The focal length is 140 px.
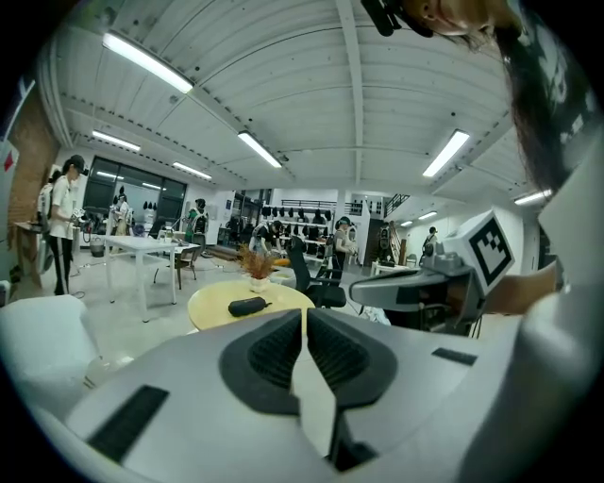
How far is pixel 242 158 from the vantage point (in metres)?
3.12

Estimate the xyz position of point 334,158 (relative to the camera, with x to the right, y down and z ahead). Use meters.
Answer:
(0.664, -1.701, 2.714)

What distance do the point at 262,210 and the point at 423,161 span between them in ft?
12.84

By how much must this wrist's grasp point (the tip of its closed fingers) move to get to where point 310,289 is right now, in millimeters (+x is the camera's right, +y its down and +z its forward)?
(92, 570, 1589)

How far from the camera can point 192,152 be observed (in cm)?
269.8

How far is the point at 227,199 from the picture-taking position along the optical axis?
4976mm

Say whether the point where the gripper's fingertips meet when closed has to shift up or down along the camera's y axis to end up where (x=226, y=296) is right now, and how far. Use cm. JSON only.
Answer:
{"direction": "down", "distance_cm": 22.8}

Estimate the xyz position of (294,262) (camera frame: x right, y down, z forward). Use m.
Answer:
(-0.088, 0.264, 1.550)

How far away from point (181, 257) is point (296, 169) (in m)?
3.17

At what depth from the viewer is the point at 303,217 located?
3487 millimetres

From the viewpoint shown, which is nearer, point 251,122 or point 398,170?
point 251,122

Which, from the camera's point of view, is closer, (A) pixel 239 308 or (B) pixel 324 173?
(A) pixel 239 308

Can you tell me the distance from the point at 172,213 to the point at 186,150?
2.39 metres

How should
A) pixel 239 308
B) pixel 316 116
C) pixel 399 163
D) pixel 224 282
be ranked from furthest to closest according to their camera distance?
pixel 399 163
pixel 316 116
pixel 224 282
pixel 239 308

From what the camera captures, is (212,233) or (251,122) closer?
(251,122)

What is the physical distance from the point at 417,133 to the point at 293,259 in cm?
253.4

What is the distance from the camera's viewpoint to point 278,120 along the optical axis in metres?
1.83

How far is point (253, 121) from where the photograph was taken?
1.85m

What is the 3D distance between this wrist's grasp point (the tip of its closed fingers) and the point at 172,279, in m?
2.04

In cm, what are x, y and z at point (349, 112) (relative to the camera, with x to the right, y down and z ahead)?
(63.4, -171.6, 150.0)

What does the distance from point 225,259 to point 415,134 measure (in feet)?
17.59

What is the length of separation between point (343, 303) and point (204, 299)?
1.24m

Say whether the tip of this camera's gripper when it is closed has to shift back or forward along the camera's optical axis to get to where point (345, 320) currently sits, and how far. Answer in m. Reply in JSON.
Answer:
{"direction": "back", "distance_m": 0.029}

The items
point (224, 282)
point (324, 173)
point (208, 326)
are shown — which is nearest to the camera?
point (208, 326)

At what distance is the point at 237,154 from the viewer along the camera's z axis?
290.6 cm

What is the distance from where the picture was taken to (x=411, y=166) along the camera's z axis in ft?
7.65

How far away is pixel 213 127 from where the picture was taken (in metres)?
1.93
